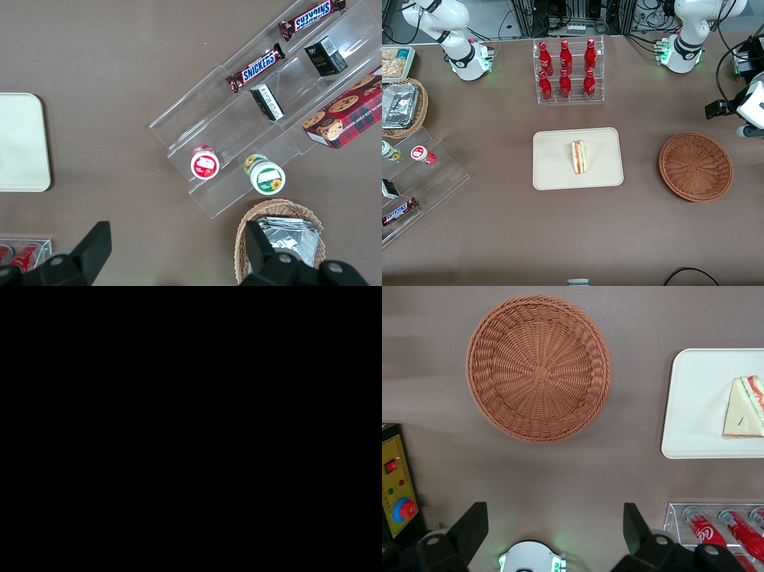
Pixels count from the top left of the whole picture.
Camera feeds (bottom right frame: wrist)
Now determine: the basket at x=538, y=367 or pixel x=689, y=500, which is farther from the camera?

pixel x=689, y=500

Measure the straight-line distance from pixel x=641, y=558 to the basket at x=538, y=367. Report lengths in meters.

0.465 meters

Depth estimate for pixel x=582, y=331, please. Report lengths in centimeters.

45.6 centimeters

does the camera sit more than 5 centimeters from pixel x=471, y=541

yes

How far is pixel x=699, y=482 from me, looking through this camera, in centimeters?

62.6 centimeters

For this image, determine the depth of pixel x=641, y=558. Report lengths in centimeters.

8.9 centimeters

